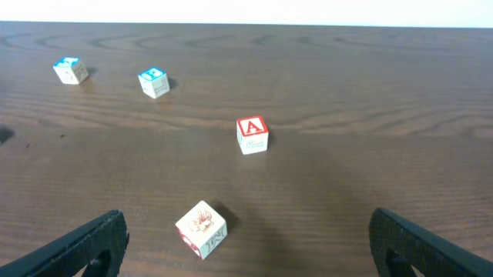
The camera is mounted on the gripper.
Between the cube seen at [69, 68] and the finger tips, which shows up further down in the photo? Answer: The finger tips.
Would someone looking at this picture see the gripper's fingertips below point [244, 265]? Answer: No.
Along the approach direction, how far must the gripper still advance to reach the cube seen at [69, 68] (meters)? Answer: ~0.314 m.
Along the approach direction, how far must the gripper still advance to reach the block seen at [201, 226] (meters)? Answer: ~0.082 m.
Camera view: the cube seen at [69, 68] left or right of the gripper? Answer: Left.
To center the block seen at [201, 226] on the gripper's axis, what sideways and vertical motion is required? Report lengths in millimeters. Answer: Left by 35 mm, down by 79 mm.
